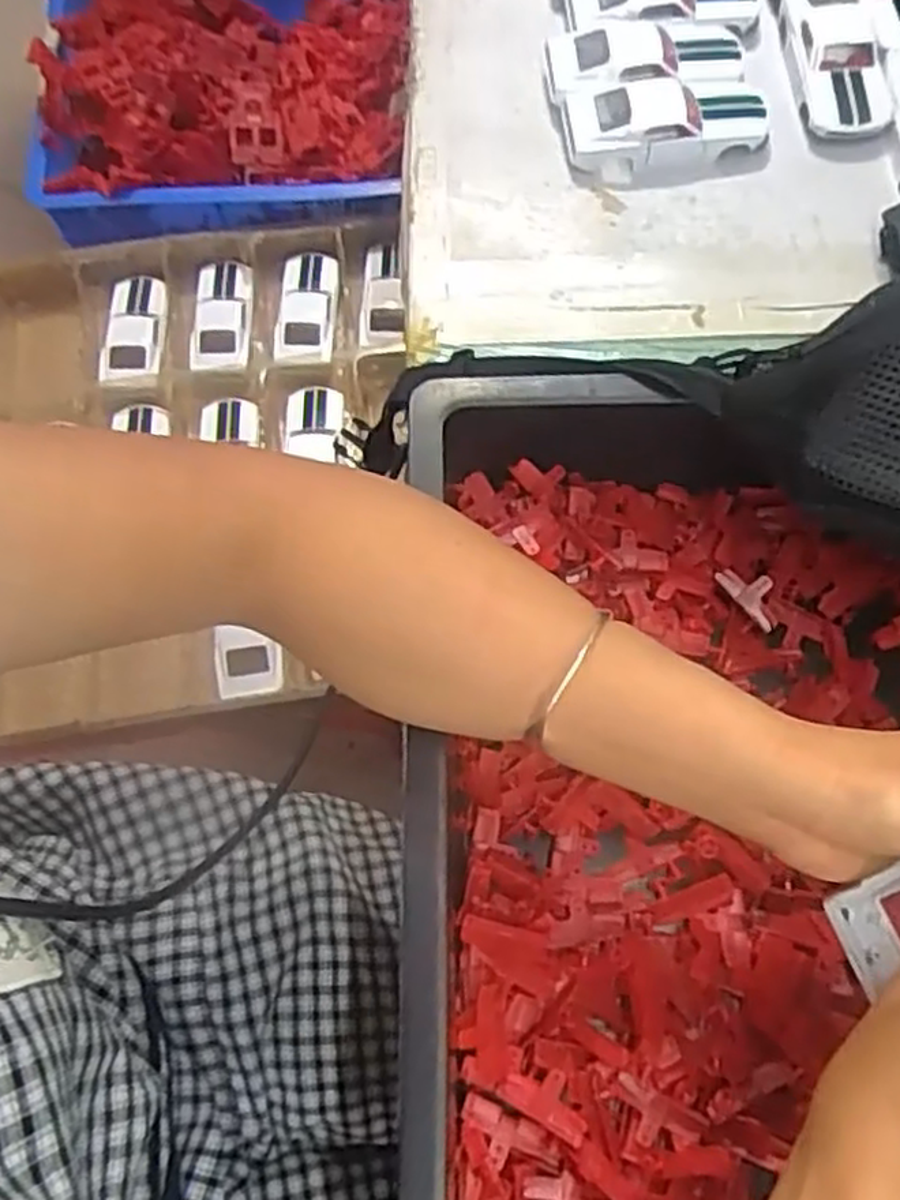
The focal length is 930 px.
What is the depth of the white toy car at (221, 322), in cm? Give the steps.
Edge pixels: (227, 260), (218, 370)
Real span ≈ 10.3 cm
Apparent span = √((227 - 218)² + (370 - 260)²) = 110 px
Distance from the camera = focal length × real span / apparent span = 930 × 10.3 / 110 = 87.1 cm
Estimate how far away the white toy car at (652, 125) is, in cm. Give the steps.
Edge pixels: (561, 132), (768, 110)
Real span ≈ 13.5 cm
Apparent span = √((768 - 561)² + (132 - 110)²) = 208 px
Distance from the camera = focal length × real span / apparent span = 930 × 13.5 / 208 = 60.4 cm
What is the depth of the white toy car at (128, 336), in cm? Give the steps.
Edge pixels: (140, 276), (126, 380)
Real span ≈ 9.7 cm
Apparent span = √((140 - 126)² + (380 - 276)²) = 105 px
Distance from the camera = focal length × real span / apparent span = 930 × 9.7 / 105 = 85.9 cm
